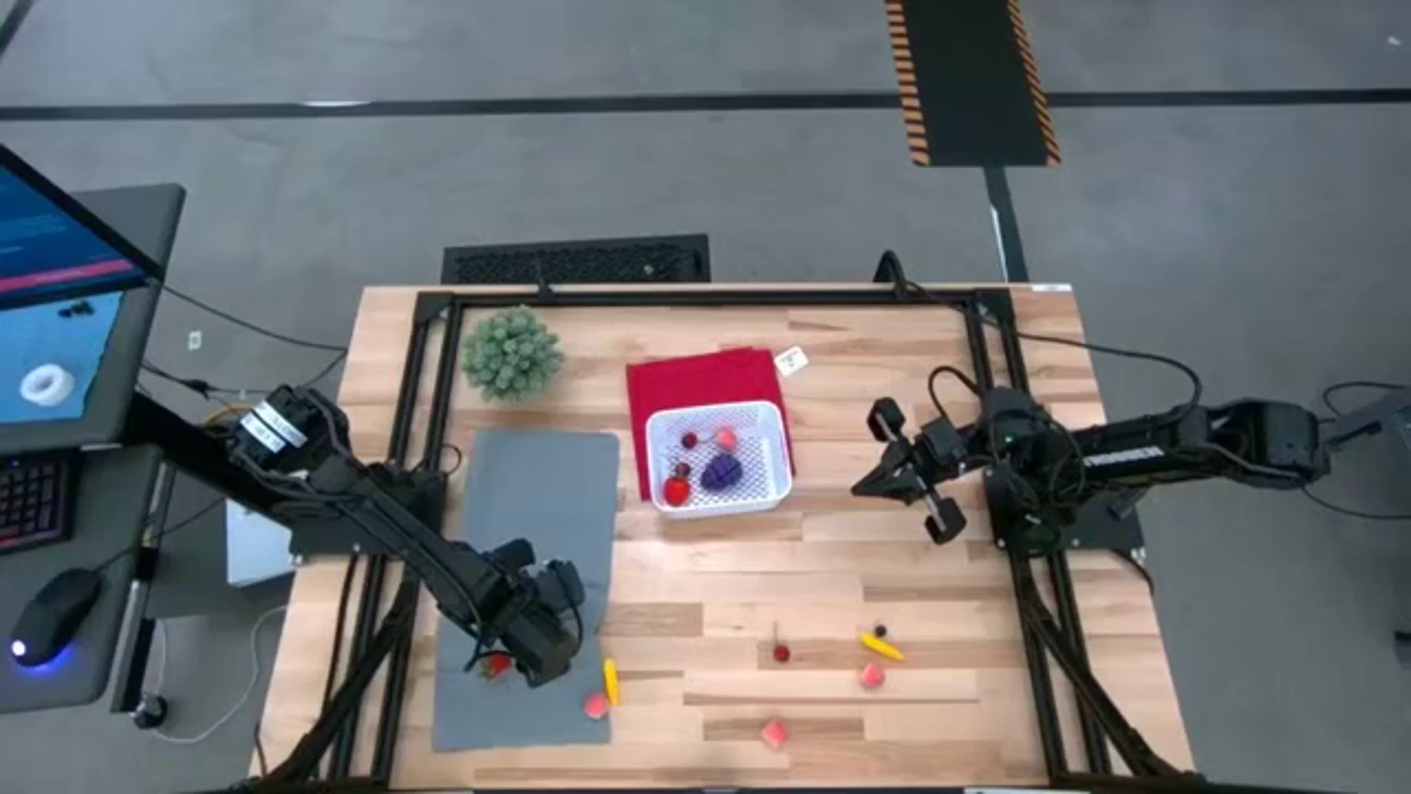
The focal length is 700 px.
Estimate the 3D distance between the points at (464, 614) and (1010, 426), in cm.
62.9
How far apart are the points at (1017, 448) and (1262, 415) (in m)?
0.238
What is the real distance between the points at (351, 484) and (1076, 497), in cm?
83.6
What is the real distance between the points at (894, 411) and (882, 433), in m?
0.056
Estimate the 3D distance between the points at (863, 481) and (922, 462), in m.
0.083
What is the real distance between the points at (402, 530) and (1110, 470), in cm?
80.2
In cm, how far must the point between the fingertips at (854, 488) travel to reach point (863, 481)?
1.3
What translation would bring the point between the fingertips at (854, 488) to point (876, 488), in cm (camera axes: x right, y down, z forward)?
2.5, -0.1, -0.8
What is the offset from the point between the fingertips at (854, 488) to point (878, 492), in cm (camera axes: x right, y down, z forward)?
3.0, 0.5, 0.0
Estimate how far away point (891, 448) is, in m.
0.863
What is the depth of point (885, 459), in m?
0.864
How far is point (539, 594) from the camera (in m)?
0.868
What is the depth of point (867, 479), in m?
0.858
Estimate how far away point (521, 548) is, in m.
0.926
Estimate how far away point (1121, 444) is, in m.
0.780
